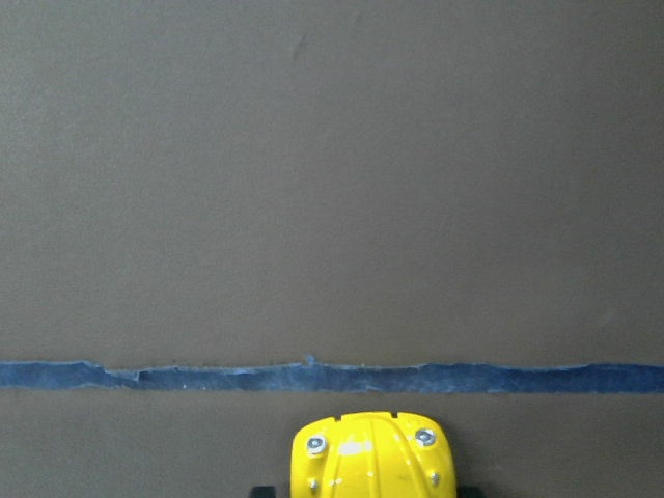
viewer distance to the surface at column 333, row 165: 157 millimeters
the surface at column 206, row 306 camera range: 157 millimeters
depth at the surface at column 555, row 256: 158 millimeters
